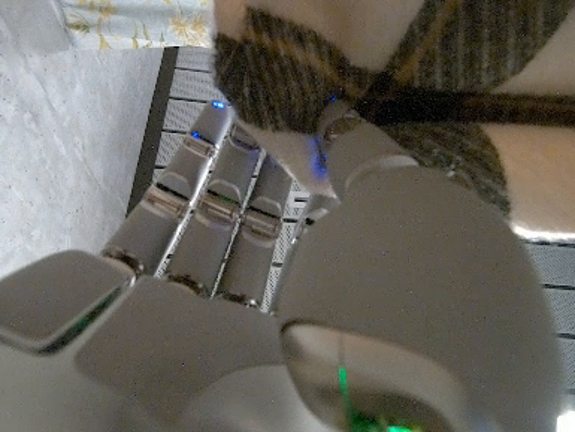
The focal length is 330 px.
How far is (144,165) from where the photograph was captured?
55.53 inches

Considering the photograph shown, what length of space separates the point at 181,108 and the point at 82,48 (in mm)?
875

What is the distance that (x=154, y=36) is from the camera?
838mm

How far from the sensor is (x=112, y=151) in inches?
41.04

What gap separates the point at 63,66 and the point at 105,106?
0.220 metres

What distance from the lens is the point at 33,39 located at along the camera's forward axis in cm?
64.0

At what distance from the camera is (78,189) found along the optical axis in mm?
863

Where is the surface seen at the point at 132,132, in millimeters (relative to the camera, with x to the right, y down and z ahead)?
(-577, -285, 1187)

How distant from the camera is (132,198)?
1.314 m

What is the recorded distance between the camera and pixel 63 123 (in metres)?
0.770

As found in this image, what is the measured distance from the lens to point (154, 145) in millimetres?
1510

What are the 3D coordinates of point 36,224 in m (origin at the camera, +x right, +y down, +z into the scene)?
(-0.573, 0.019, 0.713)

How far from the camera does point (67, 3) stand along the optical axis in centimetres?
75.1

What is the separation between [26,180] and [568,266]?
2180mm

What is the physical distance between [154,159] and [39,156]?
0.832m

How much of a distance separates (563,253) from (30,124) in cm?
216.3

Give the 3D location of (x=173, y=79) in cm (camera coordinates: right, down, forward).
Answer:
(-61.0, -66.6, 173.0)
